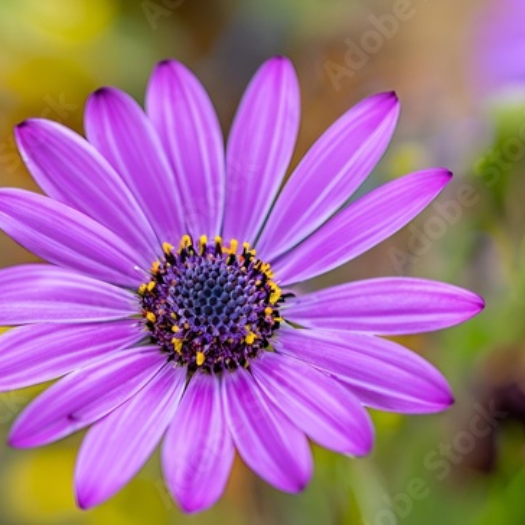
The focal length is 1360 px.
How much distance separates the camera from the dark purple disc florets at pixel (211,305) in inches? Approx. 6.5 inches
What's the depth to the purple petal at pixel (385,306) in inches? Approx. 5.7 inches
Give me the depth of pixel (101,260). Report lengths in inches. Approx. 6.1 inches
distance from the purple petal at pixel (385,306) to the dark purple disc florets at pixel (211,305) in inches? Approx. 1.1 inches
